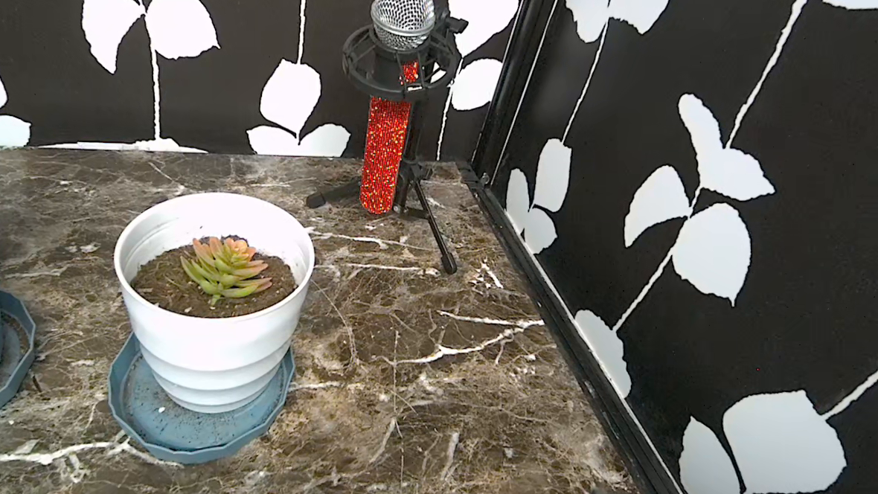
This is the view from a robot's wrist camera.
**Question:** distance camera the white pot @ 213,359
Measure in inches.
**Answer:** 12.7 inches.

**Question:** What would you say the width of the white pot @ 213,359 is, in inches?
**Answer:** 4.8 inches.

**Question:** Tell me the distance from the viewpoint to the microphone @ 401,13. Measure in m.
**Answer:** 0.396 metres.

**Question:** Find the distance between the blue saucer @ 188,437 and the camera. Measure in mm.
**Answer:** 368 millimetres.

